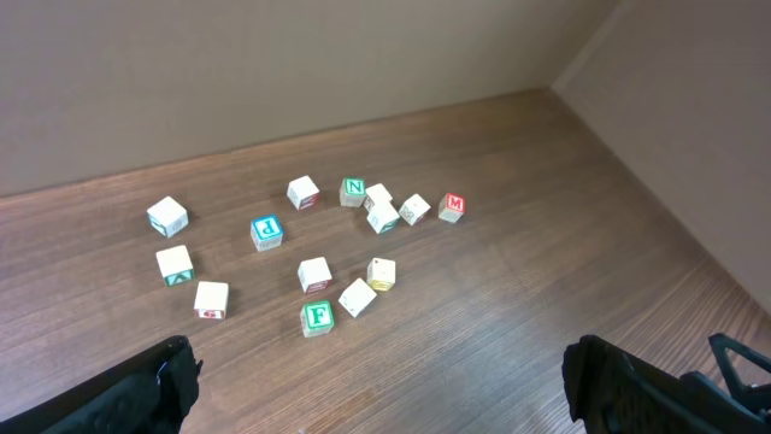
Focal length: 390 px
Query: If the bee-and-Y cube located at x=315, y=275 stays put, does the gripper need to shift left to align with it? Answer yes or no.
Result: Yes.
Query: From the camera's view, does the animal cube located at x=166, y=215 sit left or right of the gripper?
Result: Left.
Query: Is 40 cm of forward travel too little to carry the fingertips to the point where they line up with the bee-and-Y cube located at x=315, y=275? Answer yes or no.
Result: No.
